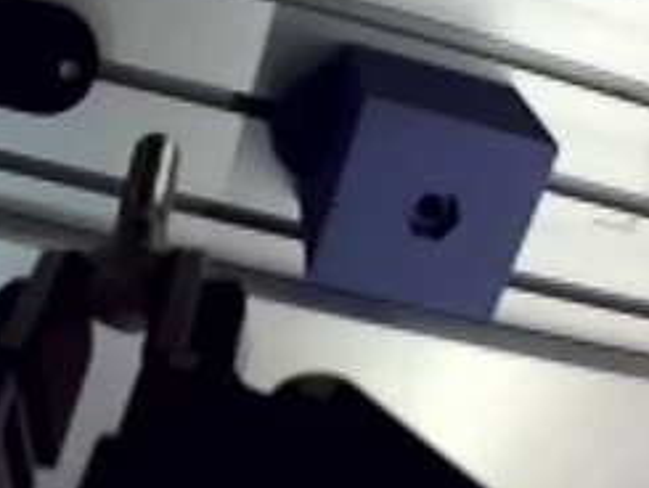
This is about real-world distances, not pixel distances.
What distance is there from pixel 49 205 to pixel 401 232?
6.43 inches

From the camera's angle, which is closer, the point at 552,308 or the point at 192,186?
the point at 192,186

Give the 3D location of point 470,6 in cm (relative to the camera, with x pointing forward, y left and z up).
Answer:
(40.5, -6.0, 9.6)

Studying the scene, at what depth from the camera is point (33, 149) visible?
419 mm

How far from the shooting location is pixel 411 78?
1.252 ft

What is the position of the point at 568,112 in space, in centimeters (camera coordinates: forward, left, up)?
(42.7, -10.5, 5.6)

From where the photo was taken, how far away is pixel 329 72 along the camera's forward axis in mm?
405

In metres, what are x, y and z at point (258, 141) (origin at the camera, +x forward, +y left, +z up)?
(0.426, 0.028, 0.043)

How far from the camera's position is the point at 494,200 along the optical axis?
1.203ft

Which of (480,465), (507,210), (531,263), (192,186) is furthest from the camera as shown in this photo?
(480,465)

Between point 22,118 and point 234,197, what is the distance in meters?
0.10

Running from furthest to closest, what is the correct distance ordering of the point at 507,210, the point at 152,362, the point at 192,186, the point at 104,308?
1. the point at 192,186
2. the point at 507,210
3. the point at 104,308
4. the point at 152,362

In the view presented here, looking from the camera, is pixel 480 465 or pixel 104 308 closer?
pixel 104 308

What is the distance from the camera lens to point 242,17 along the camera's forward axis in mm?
400

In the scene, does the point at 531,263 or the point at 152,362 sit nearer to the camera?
the point at 152,362

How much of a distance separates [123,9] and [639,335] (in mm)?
288

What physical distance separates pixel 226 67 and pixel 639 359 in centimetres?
24.8

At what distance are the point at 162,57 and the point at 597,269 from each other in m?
0.22

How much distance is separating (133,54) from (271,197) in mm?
85

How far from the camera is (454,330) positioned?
0.47 meters

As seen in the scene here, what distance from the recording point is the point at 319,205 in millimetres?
386

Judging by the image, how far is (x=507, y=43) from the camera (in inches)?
16.55

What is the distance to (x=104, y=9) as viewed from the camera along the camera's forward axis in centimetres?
39.5
